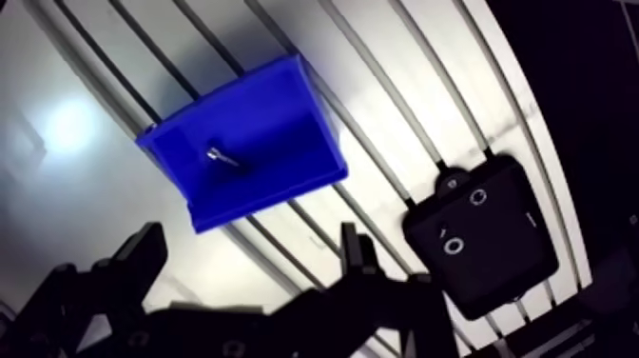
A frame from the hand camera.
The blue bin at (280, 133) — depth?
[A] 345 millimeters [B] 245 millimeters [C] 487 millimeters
A
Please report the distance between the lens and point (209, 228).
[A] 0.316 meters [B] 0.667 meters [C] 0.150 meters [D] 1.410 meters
A
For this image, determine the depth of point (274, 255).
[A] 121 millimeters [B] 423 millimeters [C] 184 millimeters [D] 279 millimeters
B
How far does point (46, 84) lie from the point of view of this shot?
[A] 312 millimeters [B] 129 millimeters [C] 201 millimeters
A
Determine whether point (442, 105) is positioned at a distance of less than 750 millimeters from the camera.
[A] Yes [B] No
A
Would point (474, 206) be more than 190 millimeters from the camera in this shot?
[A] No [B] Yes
B
